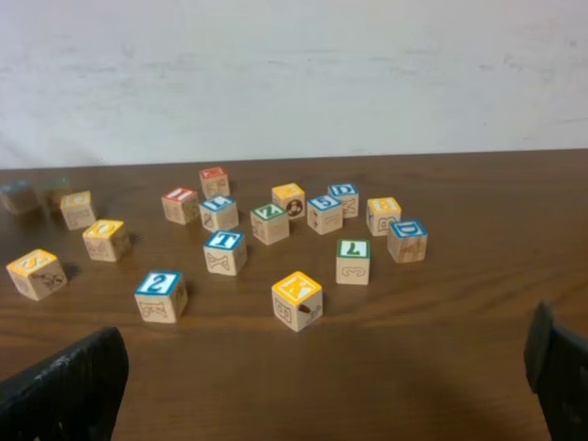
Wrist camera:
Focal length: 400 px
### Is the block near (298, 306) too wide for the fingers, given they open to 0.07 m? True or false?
false

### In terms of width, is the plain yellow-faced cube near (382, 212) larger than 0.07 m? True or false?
false

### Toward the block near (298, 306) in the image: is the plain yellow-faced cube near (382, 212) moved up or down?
down

